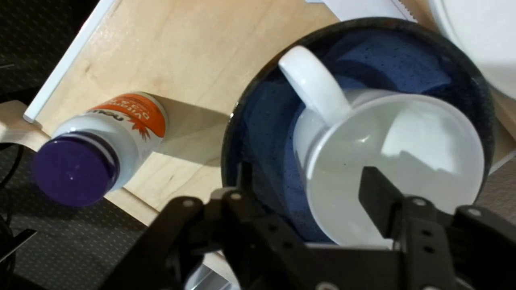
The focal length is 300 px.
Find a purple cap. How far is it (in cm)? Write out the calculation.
Location: (74, 172)
Opposite edges: (42, 146), (102, 196)
Apparent span = sqrt((102 - 42)^2 + (196 - 146)^2) = 78 px
Physical span: about 3.8 cm
Distance from the camera = focal length * physical span / apparent span = 300 * 3.8 / 78 = 14.6 cm
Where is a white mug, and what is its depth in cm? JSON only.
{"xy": [384, 144], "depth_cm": 22.6}
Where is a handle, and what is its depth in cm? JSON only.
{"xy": [308, 77], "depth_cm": 15.8}
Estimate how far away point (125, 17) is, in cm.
22.1
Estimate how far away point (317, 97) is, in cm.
15.9
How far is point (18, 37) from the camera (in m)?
0.870
